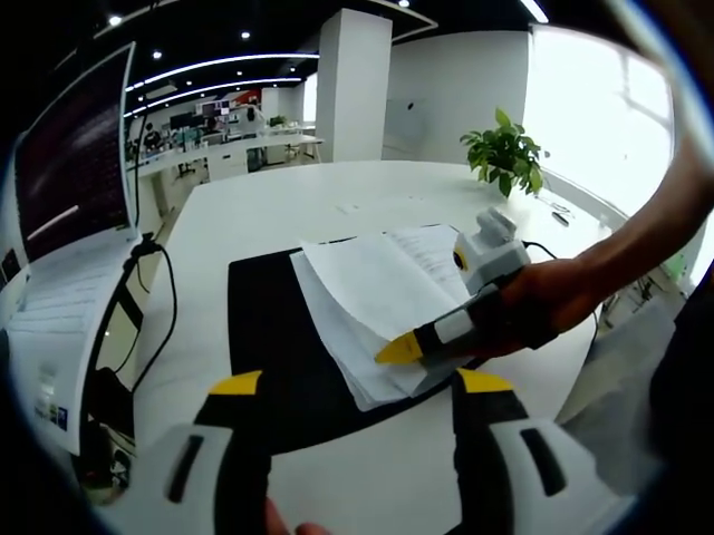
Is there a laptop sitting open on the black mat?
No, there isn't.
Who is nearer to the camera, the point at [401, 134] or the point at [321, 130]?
point at [321, 130]
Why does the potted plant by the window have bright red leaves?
Its leaves are actually green.
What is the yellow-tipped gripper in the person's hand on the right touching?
Sheets of white paper.
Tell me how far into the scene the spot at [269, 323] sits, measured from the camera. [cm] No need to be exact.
28
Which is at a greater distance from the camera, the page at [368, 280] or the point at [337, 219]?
point at [337, 219]
